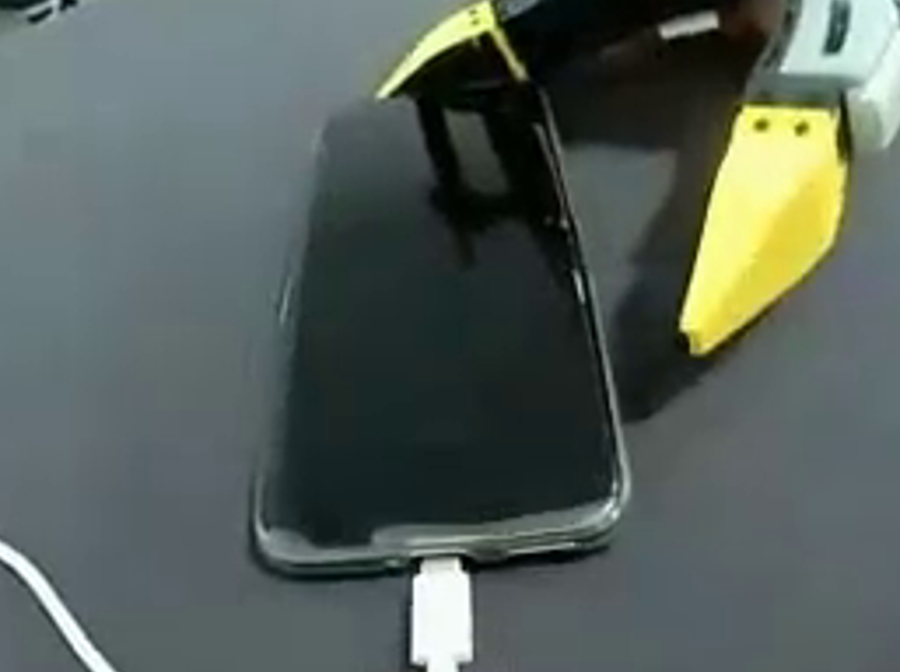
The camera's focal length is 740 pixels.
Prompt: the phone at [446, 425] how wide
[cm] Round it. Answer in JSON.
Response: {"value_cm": 8}

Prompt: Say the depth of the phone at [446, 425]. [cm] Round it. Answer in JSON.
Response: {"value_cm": 16}

